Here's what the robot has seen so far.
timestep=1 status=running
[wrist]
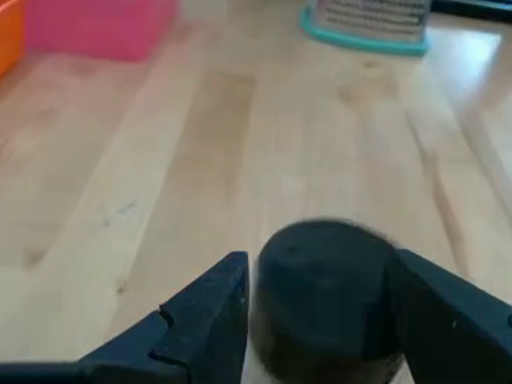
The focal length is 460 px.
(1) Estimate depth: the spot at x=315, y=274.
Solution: 11.0 cm
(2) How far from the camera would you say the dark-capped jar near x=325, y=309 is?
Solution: 10.2 cm
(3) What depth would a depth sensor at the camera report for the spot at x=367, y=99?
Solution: 41.7 cm
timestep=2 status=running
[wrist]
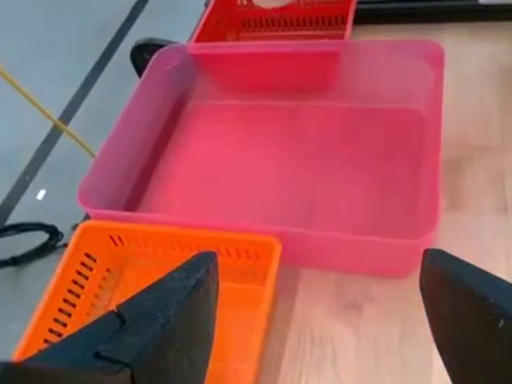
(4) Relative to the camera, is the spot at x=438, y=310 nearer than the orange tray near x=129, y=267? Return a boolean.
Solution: true
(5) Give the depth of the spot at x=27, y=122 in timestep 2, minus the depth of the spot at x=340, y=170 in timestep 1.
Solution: 159.9 cm
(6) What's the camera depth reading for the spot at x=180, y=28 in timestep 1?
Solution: 48.6 cm
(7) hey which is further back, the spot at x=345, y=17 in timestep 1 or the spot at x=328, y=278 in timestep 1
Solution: the spot at x=345, y=17 in timestep 1
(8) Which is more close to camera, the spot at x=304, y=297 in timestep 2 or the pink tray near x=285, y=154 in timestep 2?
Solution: the spot at x=304, y=297 in timestep 2
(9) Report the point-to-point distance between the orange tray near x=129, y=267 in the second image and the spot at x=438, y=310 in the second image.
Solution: 30.2 cm
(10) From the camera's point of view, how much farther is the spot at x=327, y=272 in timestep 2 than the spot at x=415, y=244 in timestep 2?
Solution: 6.2 cm
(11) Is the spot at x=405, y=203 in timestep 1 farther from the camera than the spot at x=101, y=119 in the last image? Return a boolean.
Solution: false
